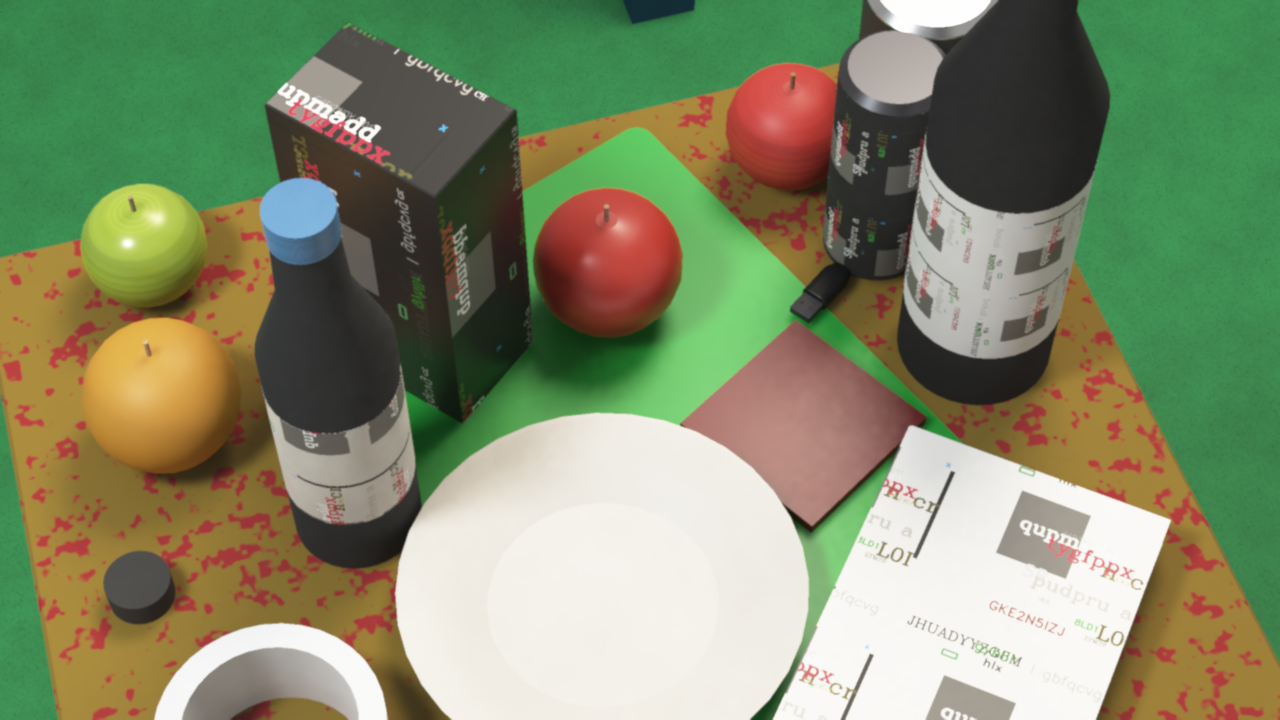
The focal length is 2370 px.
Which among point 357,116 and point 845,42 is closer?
point 357,116

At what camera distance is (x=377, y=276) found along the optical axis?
1.086 meters

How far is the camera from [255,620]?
108.8 cm

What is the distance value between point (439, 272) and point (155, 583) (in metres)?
0.196

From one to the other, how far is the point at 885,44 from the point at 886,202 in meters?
0.079

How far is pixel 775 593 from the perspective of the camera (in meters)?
1.076

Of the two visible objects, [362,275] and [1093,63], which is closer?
[1093,63]

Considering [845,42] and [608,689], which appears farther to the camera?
[845,42]

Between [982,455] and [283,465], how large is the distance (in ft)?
1.059

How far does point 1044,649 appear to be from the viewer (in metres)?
1.050

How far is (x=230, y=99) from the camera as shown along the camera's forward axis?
248.9 cm

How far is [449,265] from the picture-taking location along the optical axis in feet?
3.433

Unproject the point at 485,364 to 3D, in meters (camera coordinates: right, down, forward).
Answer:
(-0.074, 0.002, 1.135)

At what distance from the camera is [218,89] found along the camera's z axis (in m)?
2.497

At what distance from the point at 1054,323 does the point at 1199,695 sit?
0.187 metres

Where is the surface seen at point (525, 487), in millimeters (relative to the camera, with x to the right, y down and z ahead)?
(-54, 60, 1113)

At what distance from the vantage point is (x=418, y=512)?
110.6 cm
